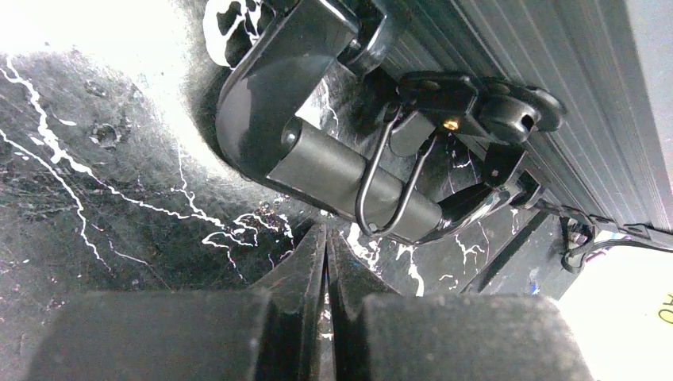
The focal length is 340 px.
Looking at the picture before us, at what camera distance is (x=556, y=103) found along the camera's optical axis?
97mm

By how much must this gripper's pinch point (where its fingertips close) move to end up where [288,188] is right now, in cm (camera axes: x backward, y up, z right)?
(2.9, 2.0, -1.2)

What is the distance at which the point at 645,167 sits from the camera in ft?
0.358

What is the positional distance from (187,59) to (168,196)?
0.044 meters

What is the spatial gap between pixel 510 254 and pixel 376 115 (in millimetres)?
195

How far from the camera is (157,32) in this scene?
9.8cm

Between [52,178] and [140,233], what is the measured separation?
0.028 meters

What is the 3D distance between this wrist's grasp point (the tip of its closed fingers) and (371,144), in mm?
45

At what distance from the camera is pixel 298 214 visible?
0.470ft

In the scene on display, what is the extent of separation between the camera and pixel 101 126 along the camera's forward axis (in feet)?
0.316

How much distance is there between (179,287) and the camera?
0.123 metres

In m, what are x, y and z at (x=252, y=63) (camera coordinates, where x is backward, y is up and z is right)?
(-0.088, 0.034, -0.020)

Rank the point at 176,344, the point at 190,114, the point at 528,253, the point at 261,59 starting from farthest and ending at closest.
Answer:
the point at 528,253 > the point at 190,114 > the point at 261,59 > the point at 176,344

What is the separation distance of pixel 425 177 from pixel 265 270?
0.318 feet

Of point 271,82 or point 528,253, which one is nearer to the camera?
point 271,82

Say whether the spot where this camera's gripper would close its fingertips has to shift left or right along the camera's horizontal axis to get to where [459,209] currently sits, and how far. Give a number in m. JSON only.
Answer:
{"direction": "right", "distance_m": 0.064}

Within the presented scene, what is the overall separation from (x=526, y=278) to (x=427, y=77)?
0.861ft

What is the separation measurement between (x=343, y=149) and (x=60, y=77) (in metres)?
0.083

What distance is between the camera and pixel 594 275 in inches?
16.19

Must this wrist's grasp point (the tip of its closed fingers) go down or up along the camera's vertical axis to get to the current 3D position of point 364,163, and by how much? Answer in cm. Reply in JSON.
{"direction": "up", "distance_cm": 2.9}

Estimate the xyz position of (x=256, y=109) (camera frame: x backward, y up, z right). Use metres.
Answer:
(-0.096, 0.024, -0.021)

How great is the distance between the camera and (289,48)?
0.281 ft

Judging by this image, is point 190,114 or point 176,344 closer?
point 176,344

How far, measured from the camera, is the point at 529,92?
0.096 metres

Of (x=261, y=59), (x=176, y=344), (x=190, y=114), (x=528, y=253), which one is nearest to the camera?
(x=176, y=344)

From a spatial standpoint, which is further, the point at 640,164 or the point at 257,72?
the point at 640,164

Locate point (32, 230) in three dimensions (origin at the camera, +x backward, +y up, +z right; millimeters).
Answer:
(-94, -10, -82)
